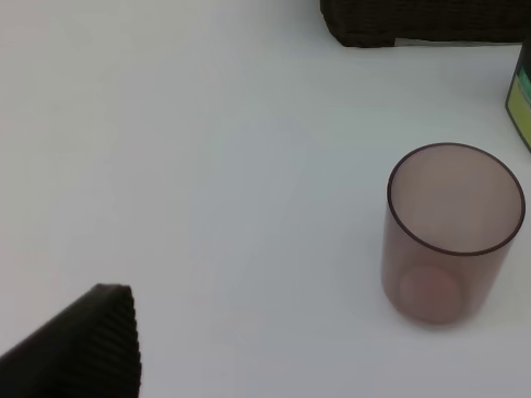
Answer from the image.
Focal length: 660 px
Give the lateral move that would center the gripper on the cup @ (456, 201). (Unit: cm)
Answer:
right 6.7 cm
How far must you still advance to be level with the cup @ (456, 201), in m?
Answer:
0.232 m
